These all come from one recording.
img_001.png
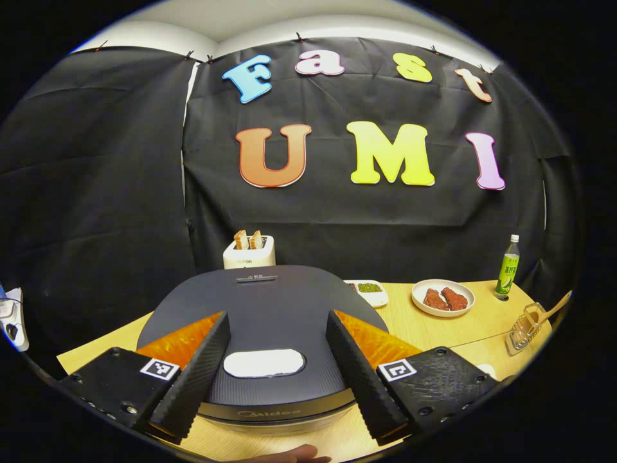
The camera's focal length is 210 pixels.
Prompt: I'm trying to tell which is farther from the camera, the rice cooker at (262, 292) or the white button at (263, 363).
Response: I'd go with the rice cooker.

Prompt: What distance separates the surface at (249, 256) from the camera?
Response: Around 0.437 m.

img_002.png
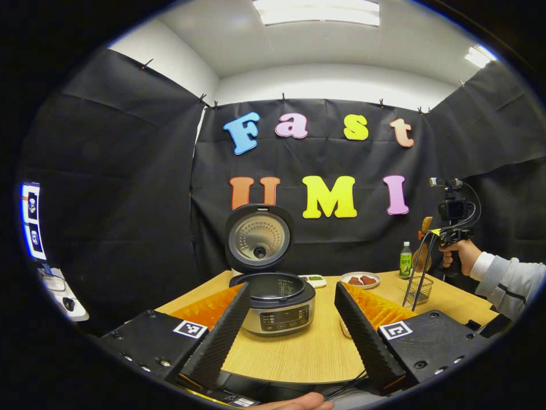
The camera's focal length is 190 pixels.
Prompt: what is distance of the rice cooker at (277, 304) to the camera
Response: Roughly 0.332 m.

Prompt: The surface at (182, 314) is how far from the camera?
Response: Approximately 0.085 m.

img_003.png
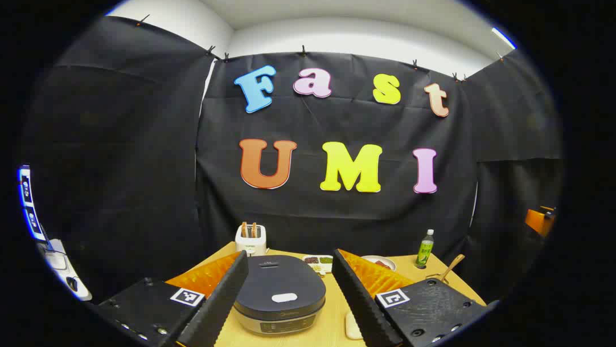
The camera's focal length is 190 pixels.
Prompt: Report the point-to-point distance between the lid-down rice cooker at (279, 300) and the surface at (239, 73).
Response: About 1.255 m apart.

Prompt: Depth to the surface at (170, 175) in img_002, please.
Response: I'd say 0.938 m.

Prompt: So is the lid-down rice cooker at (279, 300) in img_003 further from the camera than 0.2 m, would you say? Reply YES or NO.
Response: YES

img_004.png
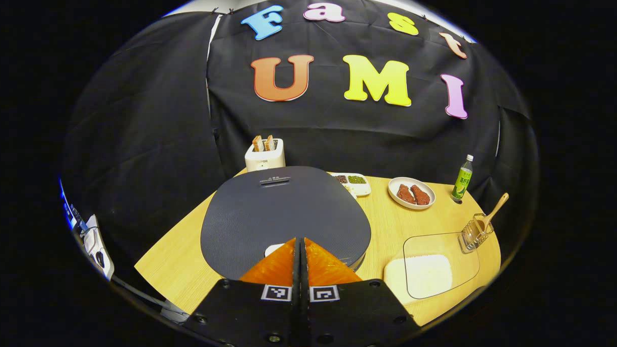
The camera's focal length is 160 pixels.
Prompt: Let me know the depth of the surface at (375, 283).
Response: Looks like 0.061 m.

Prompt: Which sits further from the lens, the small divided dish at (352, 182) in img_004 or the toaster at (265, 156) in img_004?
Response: Farther: the small divided dish

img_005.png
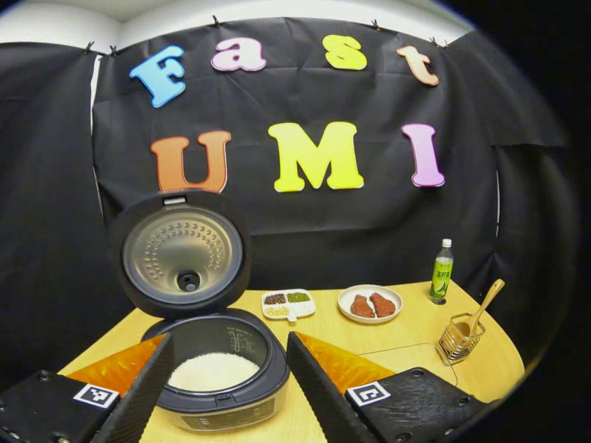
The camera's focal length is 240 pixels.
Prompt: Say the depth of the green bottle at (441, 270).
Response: 0.607 m.

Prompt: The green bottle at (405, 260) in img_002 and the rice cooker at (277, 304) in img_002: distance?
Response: ~0.694 m

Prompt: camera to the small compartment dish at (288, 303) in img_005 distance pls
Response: Depth: 0.656 m.

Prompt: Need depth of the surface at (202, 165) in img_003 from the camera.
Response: Somewhere near 0.888 m.

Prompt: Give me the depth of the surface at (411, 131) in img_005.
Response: It's about 0.826 m away.

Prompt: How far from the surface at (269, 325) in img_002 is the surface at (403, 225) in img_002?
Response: They're about 1.053 m apart.

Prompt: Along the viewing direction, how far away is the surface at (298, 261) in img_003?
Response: 0.431 m.

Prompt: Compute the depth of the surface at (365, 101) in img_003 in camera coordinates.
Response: Its depth is about 0.945 m.

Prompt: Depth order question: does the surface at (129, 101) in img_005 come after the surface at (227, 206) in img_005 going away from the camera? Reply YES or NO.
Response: YES

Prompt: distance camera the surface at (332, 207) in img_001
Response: Estimated at 0.746 m.

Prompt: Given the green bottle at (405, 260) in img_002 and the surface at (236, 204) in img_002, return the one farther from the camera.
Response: Looks like the surface at (236, 204) in img_002.

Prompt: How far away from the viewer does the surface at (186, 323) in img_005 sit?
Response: About 0.319 m from the camera.

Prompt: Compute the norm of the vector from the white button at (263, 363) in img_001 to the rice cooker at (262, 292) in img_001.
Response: It comes to 0.107 m.

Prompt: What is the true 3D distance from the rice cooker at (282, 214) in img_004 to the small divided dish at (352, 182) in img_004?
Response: Close to 0.452 m.

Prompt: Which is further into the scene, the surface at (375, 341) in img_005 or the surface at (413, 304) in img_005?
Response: I think the surface at (413, 304) in img_005.

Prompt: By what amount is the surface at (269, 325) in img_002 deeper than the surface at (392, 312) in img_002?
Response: That's about 0.246 m.

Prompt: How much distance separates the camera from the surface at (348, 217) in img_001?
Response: The camera is 0.746 m from the surface at (348, 217) in img_001.

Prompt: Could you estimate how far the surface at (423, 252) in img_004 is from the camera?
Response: 0.253 m from the camera.

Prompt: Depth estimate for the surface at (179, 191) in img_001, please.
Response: 0.734 m from the camera.

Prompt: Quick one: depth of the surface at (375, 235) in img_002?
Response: Close to 0.973 m.

